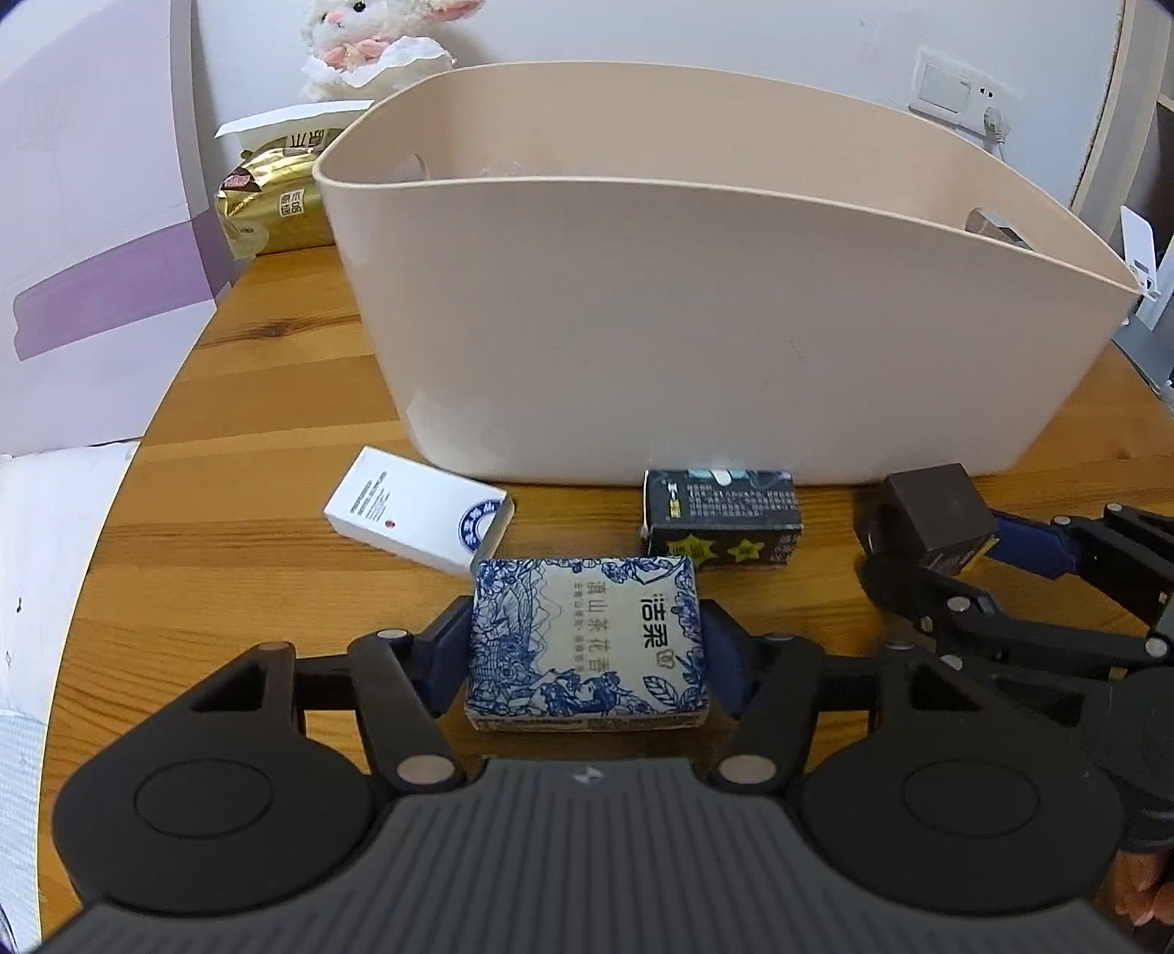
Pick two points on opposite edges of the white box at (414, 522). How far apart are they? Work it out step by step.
Real size: about 3.2 cm
Edges: (403, 556), (433, 468)
Size in pixels = sqrt((433 - 403)^2 + (556 - 468)^2) = 93 px
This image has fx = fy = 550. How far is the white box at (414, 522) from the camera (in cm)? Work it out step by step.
Distance from the camera = focal length * real size / size in pixels = 550 * 3.2 / 93 = 18.9 cm
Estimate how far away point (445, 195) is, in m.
0.101
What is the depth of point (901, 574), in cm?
15.2
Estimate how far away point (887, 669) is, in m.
0.082
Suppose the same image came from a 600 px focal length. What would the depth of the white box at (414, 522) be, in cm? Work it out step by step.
Distance from the camera = focal length * real size / size in pixels = 600 * 3.2 / 93 = 20.6 cm
